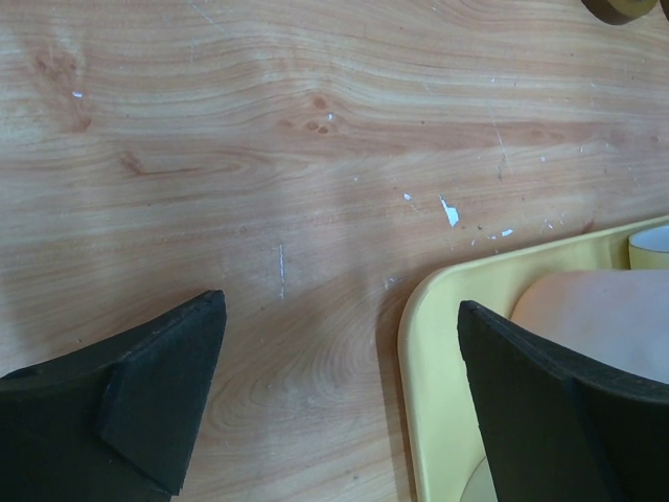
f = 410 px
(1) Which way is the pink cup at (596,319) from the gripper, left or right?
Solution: Right.
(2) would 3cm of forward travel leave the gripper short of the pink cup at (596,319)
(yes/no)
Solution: No.
